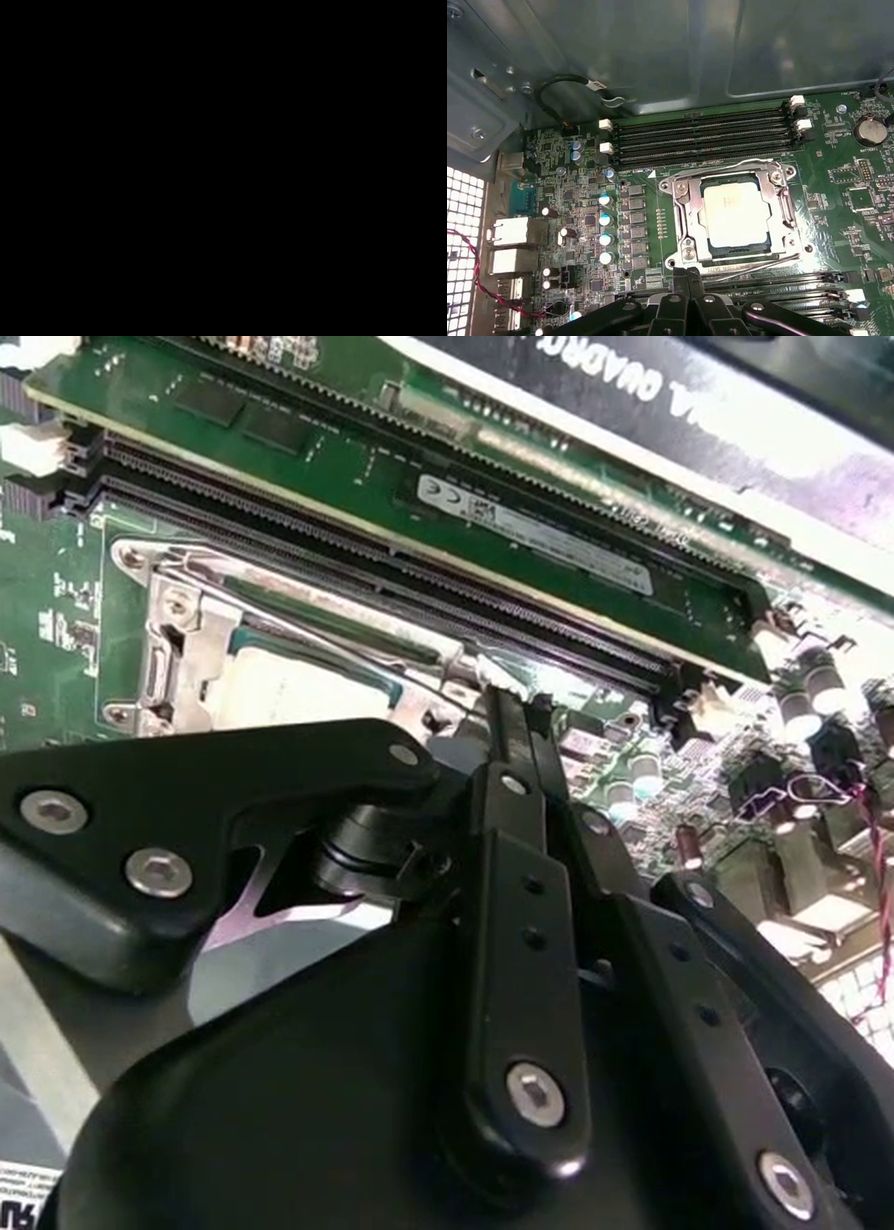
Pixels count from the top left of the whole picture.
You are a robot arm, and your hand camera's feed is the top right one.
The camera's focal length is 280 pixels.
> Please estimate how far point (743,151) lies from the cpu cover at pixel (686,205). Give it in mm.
~61 millimetres
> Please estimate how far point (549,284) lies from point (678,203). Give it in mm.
~102 millimetres
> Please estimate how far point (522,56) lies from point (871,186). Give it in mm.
~248 millimetres
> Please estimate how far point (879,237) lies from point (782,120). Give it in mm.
~104 millimetres
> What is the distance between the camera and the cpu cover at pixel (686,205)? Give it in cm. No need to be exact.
~20 centimetres
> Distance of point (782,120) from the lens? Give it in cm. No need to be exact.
~21 centimetres
